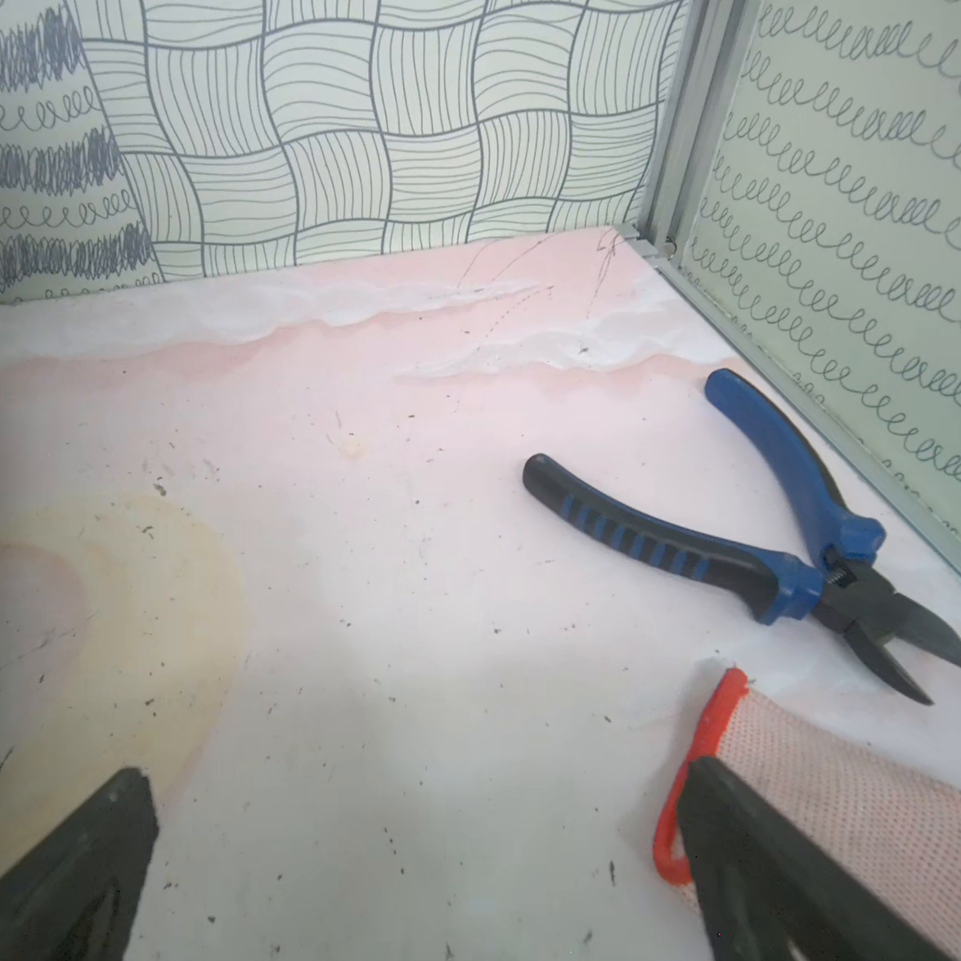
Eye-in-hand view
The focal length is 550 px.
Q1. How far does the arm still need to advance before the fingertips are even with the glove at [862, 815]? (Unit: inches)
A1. About 1.3 in.

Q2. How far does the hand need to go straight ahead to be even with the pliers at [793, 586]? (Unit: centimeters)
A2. Roughly 9.3 cm ahead of the tips.

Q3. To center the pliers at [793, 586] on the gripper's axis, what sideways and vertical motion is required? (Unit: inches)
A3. It's 5.2 in to the right and 1.0 in down in the gripper's frame.

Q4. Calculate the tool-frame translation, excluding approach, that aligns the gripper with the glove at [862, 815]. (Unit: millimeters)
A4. The alignment correction needed for the glove at [862, 815] in gripper coordinates is 120 mm to the right and 51 mm down.

